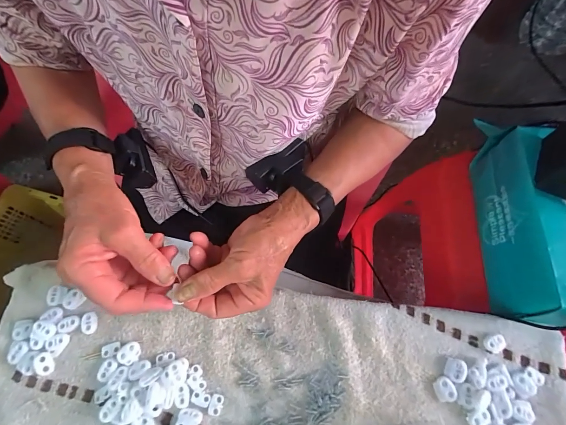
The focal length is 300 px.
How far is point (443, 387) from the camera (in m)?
0.293
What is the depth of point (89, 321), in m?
0.314
